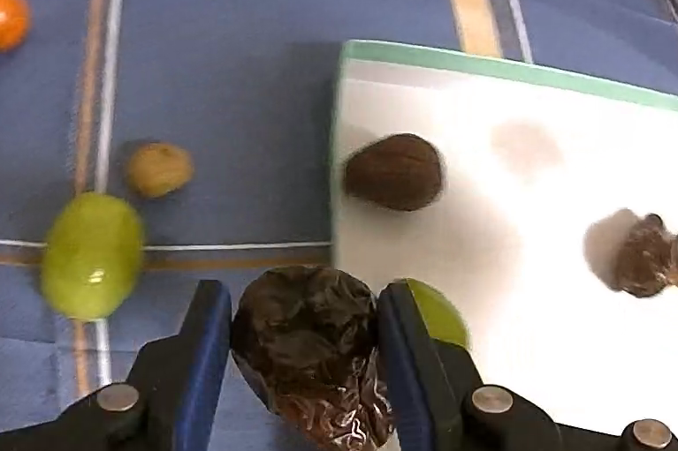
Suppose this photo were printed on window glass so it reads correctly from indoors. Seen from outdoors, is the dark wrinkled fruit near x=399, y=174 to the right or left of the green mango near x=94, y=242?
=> left
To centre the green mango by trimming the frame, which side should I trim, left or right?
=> right
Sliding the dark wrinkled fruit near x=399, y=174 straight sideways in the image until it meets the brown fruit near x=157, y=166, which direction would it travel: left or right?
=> left
